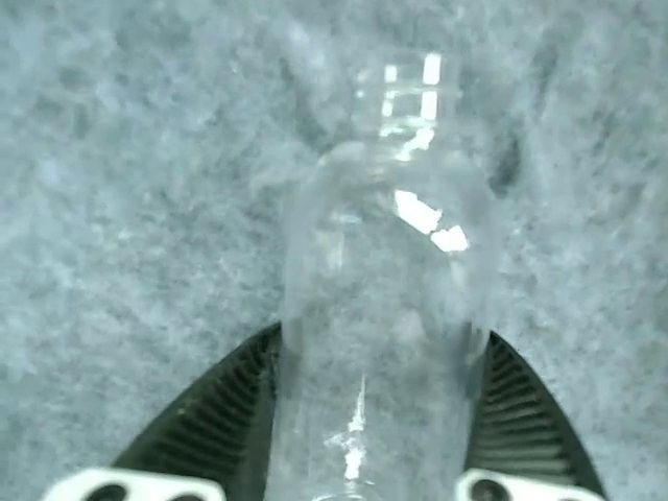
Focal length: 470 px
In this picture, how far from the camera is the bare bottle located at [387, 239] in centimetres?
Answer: 10.6 cm
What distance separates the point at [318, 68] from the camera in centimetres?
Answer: 10.0 cm
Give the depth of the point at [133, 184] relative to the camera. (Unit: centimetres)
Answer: 10.5 cm
